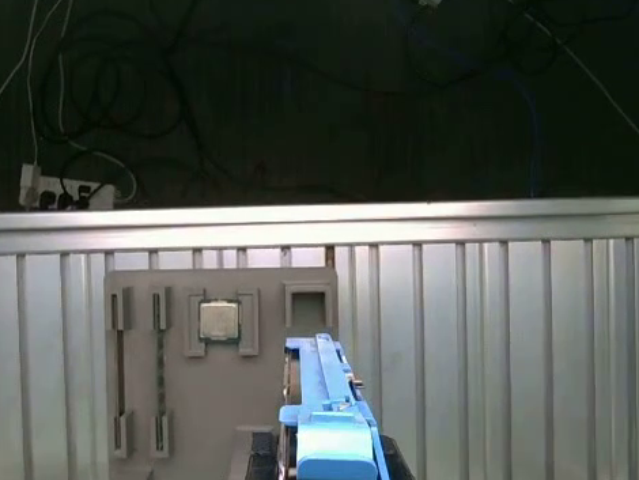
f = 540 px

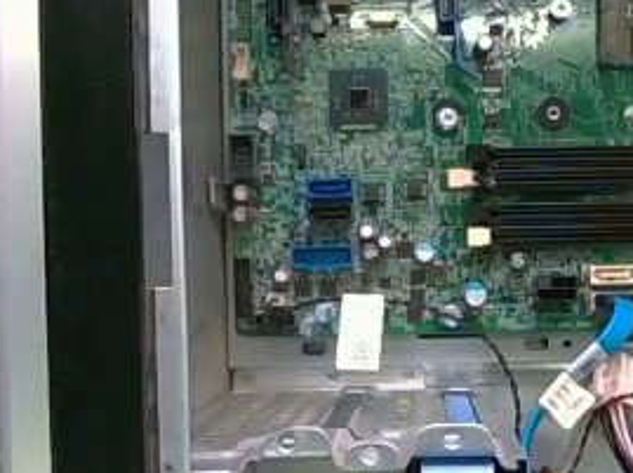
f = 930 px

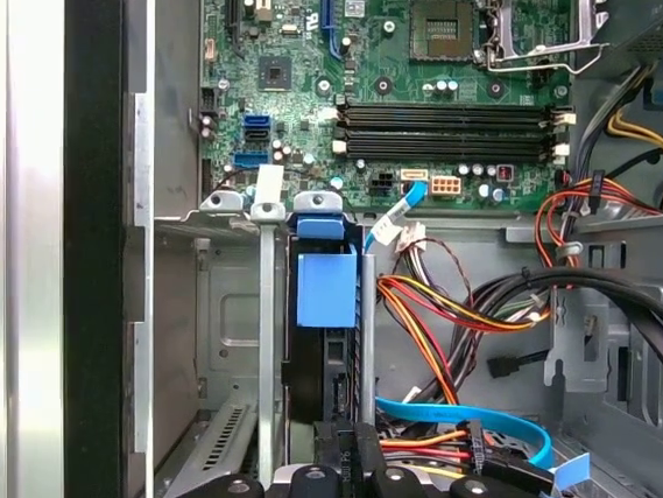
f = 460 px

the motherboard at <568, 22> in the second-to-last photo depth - 33.7 centimetres
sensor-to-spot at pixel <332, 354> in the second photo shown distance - 34.3 centimetres
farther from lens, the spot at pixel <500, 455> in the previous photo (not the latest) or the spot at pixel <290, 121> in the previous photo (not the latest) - the spot at pixel <290, 121> in the previous photo (not the latest)
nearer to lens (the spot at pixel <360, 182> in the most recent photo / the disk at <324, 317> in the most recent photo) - the disk at <324, 317> in the most recent photo
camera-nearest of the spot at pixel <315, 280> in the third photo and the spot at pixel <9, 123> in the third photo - the spot at pixel <315, 280> in the third photo
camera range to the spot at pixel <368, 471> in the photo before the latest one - 20.0 centimetres
